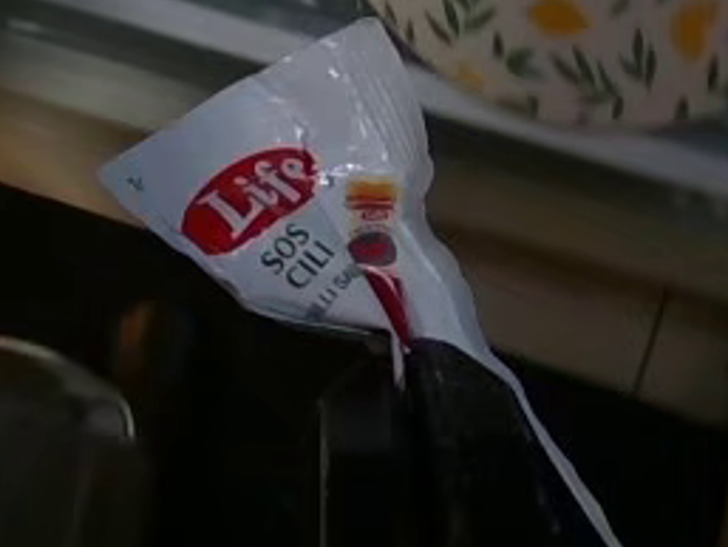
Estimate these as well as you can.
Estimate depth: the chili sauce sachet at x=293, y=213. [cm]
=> 12.5 centimeters
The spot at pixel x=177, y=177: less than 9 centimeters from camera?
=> no
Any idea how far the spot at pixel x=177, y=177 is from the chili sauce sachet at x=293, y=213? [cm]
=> 1.6 centimeters
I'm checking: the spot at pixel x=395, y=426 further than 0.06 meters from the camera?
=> yes
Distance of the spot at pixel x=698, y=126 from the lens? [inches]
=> 11.9 inches
